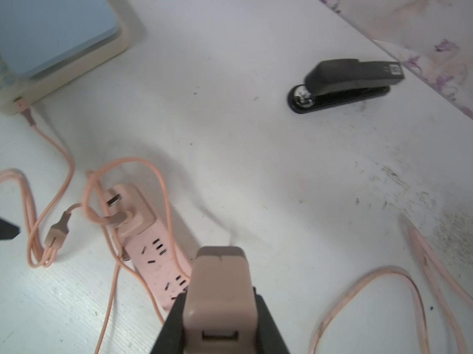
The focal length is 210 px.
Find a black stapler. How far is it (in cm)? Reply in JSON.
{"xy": [344, 81], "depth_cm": 24.0}
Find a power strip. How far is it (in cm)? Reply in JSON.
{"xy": [159, 268], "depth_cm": 22.0}
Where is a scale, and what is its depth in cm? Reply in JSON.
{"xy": [27, 44], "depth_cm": 23.3}
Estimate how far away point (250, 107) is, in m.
0.286
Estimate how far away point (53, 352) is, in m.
0.223
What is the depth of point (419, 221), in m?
0.287
